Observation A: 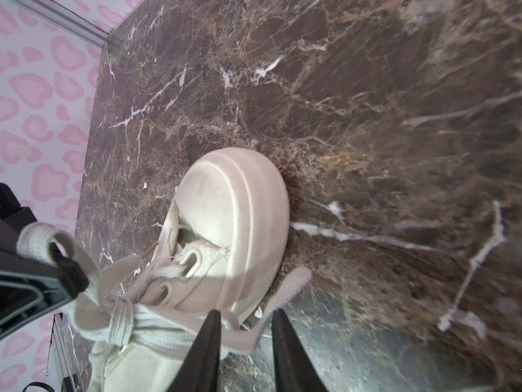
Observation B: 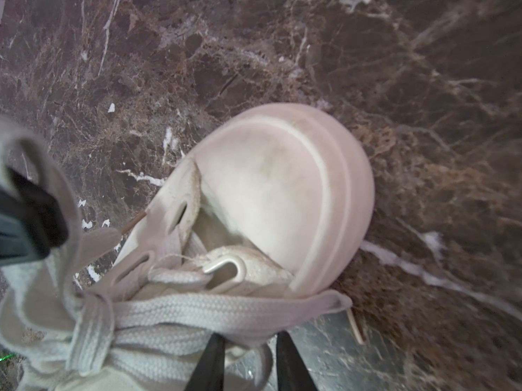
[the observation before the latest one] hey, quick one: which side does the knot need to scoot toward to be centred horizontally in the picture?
Right.
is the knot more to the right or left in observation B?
Left.
